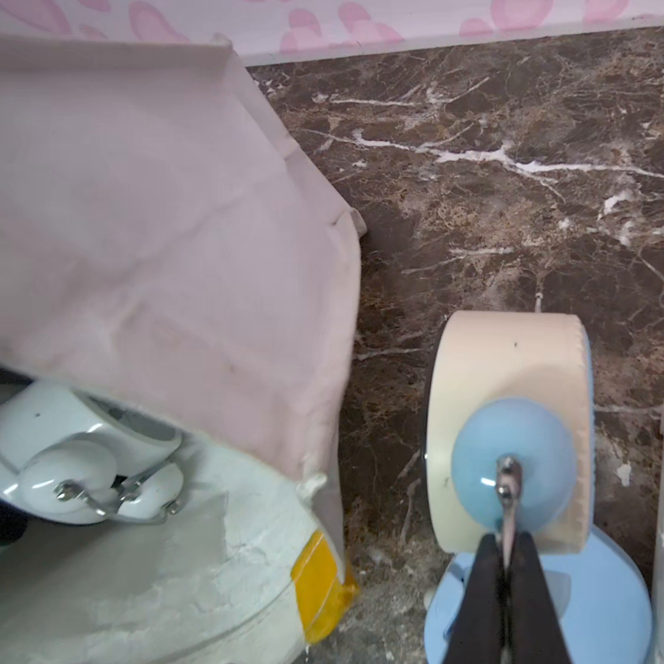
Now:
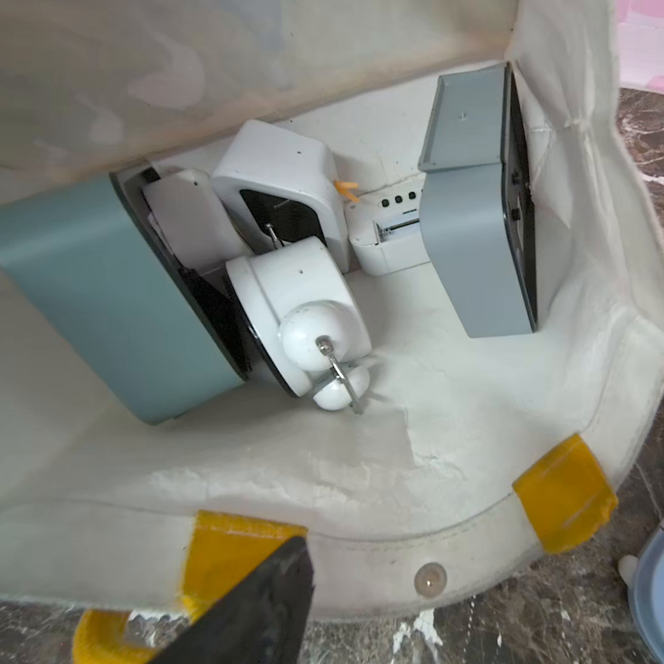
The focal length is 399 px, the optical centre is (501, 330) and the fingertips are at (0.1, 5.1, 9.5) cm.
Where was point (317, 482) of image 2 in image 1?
[91, 630]
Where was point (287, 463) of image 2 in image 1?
[55, 623]
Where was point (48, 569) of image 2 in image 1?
out of view
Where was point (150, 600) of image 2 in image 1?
out of view
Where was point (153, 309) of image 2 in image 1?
out of view
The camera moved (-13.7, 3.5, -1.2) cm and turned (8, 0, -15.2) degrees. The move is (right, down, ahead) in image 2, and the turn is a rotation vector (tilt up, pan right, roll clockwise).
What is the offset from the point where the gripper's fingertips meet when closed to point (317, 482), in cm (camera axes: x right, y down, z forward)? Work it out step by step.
In image 1: (91, 630)
Lens distortion: small
Without the rotation = (91, 630) rotated by (-8, 0, 15.2) degrees = (-30, 589)
Disparity in x = -30 - 317 = -347 px
Pixels from centre = -30 - 501 = -531 px
Depth = (focal length * move right - pixels from centre * move ahead) / disparity = (399 * (-13.7) - (-531) * (-1.2)) / (-347) = (-5466.3 - 637.2) / (-347) = -6103.5 / (-347) = 17.6 cm
Right of the camera: about -8.1 cm
Down from the camera: about 6.3 cm
Offset = (right, down, depth) - fingertips = (-8.1, 6.3, 17.6) - (0.1, 5.1, 9.5) = (-8.2, 1.2, 8.1) cm
Would closing now pinch that exact spot? no
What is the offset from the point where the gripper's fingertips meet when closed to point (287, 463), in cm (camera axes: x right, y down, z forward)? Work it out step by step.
In image 1: (55, 623)
Lens distortion: small
Without the rotation = (55, 623) rotated by (-8, 0, 15.2) degrees = (-64, 570)
Disparity in x = -64 - 287 = -351 px
Pixels from centre = -64 - 501 = -565 px
Depth = (focal length * move right - pixels from centre * move ahead) / disparity = (399 * (-13.7) - (-565) * (-1.2)) / (-351) = (-5466.3 - 678) / (-351) = -6144.3 / (-351) = 17.5 cm
Right of the camera: about -9.4 cm
Down from the camera: about 5.4 cm
Offset = (right, down, depth) - fingertips = (-9.4, 5.4, 17.5) - (0.1, 5.1, 9.5) = (-9.5, 0.3, 8.0) cm
Would closing now pinch that exact spot? no
